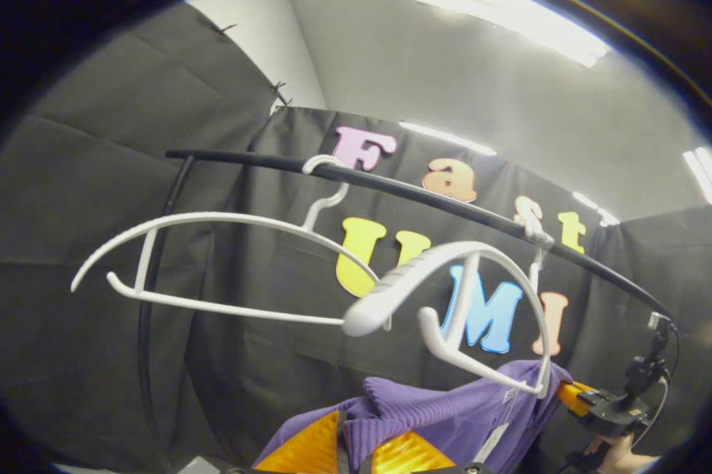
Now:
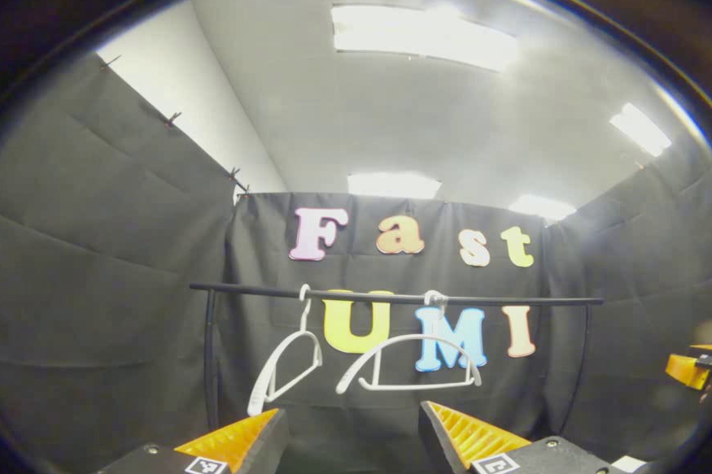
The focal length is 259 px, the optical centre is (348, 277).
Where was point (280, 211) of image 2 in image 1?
[319, 127]
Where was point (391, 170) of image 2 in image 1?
[451, 126]
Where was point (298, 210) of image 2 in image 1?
[340, 128]
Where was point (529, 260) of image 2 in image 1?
[580, 251]
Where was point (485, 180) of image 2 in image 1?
[544, 164]
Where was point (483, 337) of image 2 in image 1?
[514, 320]
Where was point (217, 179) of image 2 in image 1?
[258, 87]
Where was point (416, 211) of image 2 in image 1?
[474, 161]
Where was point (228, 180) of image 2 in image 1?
[269, 91]
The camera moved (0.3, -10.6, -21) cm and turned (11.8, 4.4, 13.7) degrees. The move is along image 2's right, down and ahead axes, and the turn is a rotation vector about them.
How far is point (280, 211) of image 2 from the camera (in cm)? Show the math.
Match in image 1: (319, 127)
Lens distortion: too large to triangulate
Depth ≈ 136.5 cm
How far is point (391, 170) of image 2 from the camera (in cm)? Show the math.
Match in image 1: (451, 126)
Lens distortion: too large to triangulate
Depth ≈ 294.8 cm
